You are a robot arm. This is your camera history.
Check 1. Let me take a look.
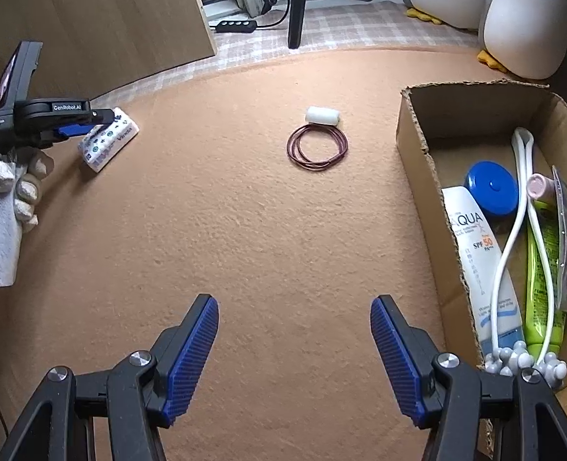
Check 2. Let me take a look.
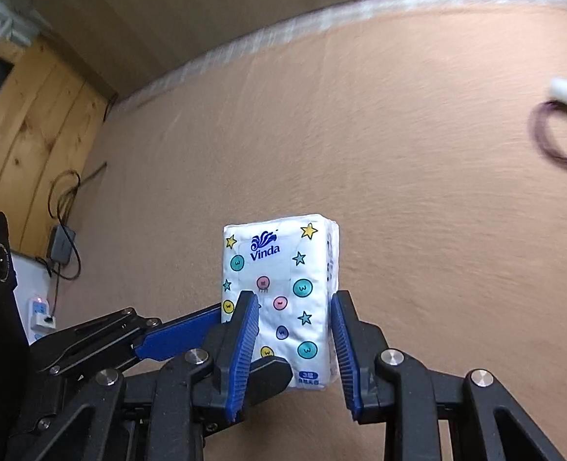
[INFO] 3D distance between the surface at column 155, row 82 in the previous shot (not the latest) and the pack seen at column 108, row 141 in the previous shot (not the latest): 136 mm
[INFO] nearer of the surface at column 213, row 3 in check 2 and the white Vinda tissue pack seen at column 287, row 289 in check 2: the white Vinda tissue pack seen at column 287, row 289 in check 2
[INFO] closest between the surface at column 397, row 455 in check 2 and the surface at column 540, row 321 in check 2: the surface at column 397, row 455 in check 2
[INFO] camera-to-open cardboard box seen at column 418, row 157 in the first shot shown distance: 189 mm
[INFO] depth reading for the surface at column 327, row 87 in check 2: 237 mm
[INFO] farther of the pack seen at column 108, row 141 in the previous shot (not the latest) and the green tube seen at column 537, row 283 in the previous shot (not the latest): the pack
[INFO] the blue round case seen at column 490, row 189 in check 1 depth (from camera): 194 mm
